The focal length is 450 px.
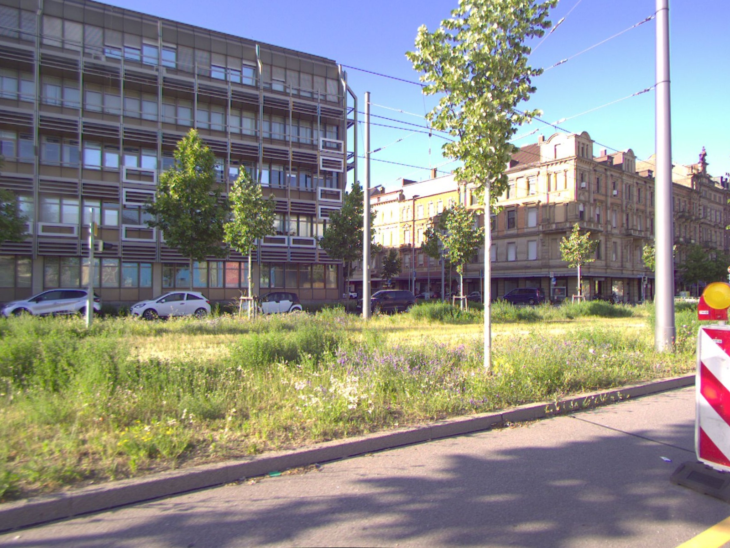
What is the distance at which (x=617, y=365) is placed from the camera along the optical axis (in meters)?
7.47

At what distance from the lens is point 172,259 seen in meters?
33.7

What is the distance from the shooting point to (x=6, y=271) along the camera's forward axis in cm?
2895

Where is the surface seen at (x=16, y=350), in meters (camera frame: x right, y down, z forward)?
(-4.65, 0.97, 5.77)

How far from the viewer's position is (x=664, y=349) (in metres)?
9.44

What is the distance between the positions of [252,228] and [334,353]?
34.1 feet

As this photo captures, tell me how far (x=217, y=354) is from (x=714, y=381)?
6.67m

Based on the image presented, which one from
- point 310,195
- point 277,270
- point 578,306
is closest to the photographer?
point 578,306

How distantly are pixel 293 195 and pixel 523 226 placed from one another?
32820 millimetres

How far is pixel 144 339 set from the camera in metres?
9.74

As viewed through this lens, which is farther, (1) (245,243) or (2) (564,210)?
(2) (564,210)

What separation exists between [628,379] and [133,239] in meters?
32.2

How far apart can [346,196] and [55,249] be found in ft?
65.0

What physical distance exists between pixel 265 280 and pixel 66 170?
18185 mm

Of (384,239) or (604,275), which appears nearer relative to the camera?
(604,275)

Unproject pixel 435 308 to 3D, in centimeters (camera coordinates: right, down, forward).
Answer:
(326, 152, 2113)

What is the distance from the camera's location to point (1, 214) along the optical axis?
69.7 feet

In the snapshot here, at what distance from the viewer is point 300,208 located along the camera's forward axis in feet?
127

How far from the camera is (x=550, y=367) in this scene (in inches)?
250

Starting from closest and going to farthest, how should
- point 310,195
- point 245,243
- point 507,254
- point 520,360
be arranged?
point 520,360, point 245,243, point 310,195, point 507,254

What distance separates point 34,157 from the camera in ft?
94.0

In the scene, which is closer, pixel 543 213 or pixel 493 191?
pixel 493 191

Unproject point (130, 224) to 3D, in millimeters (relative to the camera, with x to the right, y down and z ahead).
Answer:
(-17333, -3509, 32396)
